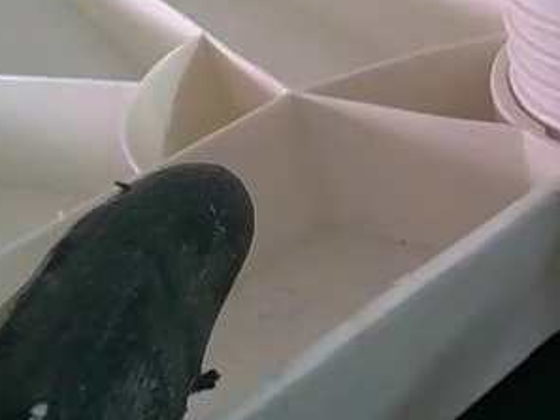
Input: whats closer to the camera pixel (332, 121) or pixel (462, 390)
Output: pixel (462, 390)
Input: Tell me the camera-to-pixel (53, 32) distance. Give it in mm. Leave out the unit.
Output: 254
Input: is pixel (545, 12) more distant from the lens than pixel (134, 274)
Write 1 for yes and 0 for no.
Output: 1
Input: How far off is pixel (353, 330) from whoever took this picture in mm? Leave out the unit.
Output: 104
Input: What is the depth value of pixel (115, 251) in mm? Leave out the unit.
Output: 75
